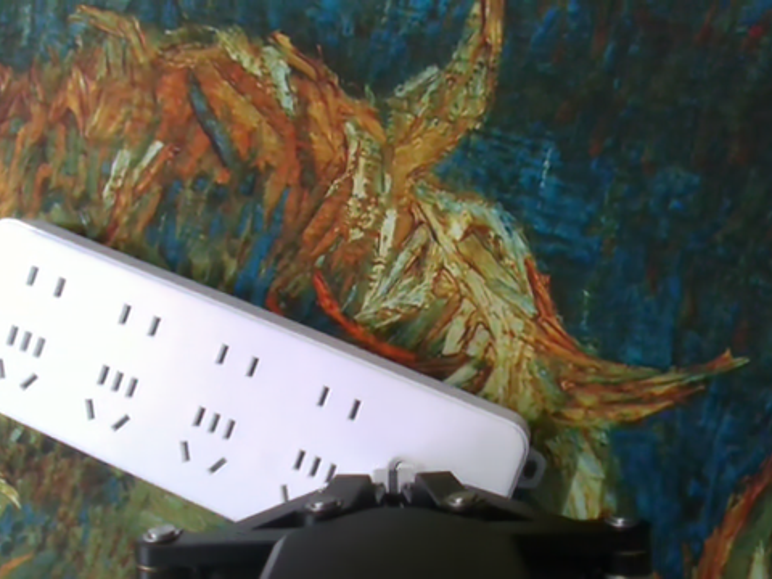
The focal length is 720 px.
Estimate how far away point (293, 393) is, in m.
0.270
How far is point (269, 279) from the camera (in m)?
0.301
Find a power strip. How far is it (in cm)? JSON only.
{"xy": [206, 394], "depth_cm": 27.4}
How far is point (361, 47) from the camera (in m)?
0.295
